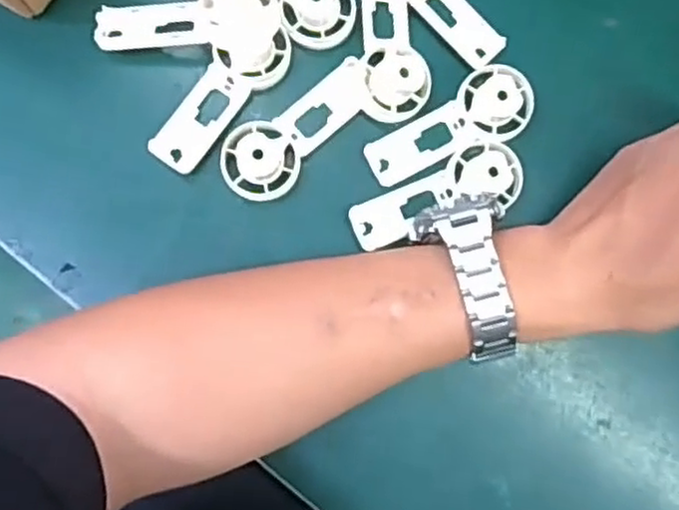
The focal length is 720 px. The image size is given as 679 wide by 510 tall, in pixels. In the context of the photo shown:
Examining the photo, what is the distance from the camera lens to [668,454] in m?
0.38

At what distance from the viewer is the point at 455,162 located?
1.239ft

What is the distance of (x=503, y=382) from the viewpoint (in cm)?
38.1

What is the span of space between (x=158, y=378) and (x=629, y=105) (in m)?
0.29

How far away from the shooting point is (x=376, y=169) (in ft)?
1.25

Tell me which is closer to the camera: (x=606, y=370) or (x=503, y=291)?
(x=503, y=291)

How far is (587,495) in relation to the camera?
1.251 feet

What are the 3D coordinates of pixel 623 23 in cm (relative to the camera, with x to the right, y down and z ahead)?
(16.1, -13.2, 39.7)

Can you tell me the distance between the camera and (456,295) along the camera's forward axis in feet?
1.07

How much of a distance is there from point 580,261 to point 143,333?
19.8 cm

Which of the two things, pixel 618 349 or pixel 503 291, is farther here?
pixel 618 349

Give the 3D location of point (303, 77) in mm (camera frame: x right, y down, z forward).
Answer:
(-19, -96, 390)

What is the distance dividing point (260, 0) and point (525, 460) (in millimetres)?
275

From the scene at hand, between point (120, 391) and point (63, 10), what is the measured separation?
0.21 meters

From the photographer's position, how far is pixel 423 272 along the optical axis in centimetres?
33.3

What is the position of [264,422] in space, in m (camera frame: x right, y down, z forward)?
(-0.033, 0.075, 0.327)

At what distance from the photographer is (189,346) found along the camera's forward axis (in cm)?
30.8

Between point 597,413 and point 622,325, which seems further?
point 597,413

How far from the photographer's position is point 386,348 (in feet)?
1.07

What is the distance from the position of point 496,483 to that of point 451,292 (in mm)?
120

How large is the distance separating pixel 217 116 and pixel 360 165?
7.9 centimetres
